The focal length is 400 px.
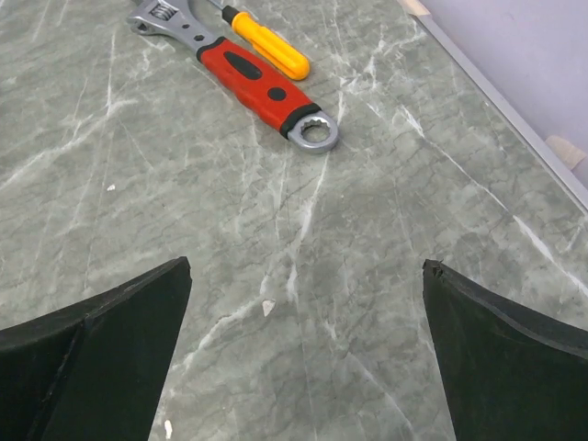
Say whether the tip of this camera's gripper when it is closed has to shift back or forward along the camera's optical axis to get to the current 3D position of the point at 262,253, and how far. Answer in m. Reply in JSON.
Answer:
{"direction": "forward", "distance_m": 0.086}

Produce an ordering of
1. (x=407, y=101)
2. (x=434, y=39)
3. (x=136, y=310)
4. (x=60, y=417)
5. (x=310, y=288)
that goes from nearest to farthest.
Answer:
1. (x=60, y=417)
2. (x=136, y=310)
3. (x=310, y=288)
4. (x=407, y=101)
5. (x=434, y=39)

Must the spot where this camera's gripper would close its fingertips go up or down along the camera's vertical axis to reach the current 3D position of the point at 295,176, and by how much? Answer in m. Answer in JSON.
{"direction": "up", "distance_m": 0.046}

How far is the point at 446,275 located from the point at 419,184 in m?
0.139

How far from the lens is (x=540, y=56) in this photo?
0.266 m

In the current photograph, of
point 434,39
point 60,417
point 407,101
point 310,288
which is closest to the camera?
point 60,417

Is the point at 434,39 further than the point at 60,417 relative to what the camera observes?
Yes

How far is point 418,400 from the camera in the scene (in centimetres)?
18.9

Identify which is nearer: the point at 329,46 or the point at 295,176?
the point at 295,176

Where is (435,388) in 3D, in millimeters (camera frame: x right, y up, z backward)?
(69, -82, -191)

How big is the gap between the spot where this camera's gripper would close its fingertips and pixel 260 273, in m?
0.084

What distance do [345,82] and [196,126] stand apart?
11.6 cm

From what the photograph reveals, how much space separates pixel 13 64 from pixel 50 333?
0.348m

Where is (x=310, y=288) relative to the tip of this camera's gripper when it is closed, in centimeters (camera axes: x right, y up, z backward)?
(0.6, -2.0, -7.3)

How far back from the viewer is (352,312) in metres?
0.213

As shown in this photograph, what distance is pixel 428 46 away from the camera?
0.314 meters

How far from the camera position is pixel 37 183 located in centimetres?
27.4

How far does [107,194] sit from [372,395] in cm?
20.3

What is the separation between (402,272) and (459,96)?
0.491ft

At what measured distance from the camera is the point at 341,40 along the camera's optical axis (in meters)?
0.324

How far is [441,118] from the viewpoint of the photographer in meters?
0.275

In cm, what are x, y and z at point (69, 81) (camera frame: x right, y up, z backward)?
(-17.6, 11.0, -32.3)

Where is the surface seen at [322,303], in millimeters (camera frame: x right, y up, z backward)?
(16, -45, -217)

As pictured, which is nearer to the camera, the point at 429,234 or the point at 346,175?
the point at 429,234

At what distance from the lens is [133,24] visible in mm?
346

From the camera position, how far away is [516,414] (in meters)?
0.075

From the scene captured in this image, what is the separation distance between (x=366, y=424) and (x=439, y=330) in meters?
0.088
